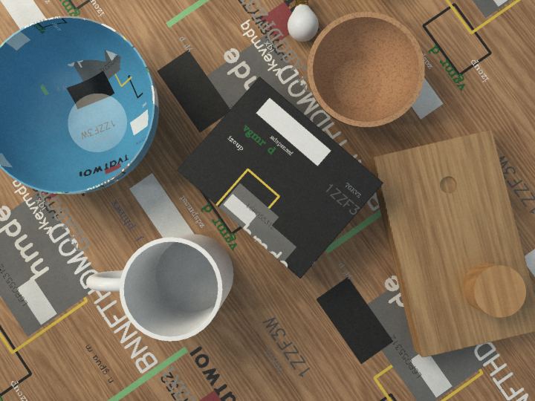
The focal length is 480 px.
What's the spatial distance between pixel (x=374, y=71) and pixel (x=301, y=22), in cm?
7.8
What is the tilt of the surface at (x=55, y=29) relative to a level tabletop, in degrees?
83
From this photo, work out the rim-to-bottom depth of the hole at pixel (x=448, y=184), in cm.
0.4
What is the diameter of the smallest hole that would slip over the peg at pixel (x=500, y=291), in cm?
4.1
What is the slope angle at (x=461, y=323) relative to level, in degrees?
0
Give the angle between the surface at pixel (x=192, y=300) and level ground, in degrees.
0
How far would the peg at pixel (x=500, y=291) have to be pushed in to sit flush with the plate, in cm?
2.2
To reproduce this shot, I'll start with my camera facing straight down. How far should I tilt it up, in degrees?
3
